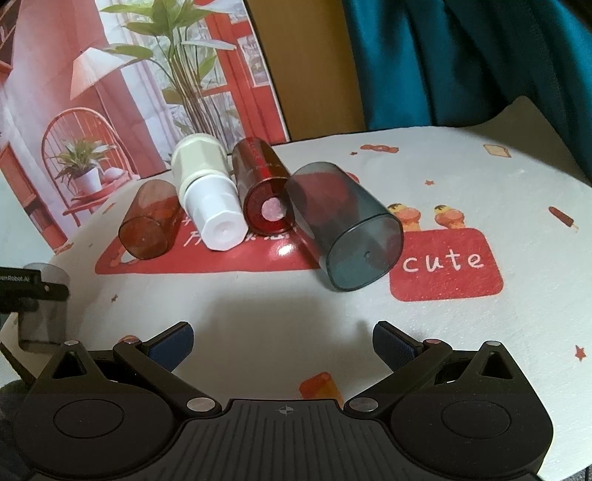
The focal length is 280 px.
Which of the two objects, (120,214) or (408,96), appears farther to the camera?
(120,214)

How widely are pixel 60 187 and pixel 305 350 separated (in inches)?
45.76

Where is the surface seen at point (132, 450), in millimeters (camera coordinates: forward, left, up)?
(37, 29, -36)

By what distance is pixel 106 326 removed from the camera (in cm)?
25.0

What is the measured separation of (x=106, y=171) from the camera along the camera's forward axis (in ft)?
2.556

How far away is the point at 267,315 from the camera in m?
0.213

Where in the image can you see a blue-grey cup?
(352, 229)

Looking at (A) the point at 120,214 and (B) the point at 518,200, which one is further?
(A) the point at 120,214

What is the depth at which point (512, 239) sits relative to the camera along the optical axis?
0.189 meters

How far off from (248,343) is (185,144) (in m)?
0.316

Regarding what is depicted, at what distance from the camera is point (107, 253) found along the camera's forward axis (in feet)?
1.234

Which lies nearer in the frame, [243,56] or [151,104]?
[243,56]

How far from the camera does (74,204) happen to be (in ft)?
2.831

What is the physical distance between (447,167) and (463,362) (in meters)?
0.308

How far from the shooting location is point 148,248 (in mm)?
311

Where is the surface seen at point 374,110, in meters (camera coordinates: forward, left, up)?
(0.432, -0.161, 0.267)

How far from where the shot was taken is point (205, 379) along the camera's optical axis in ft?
0.596

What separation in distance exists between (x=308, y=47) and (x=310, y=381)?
58.5cm
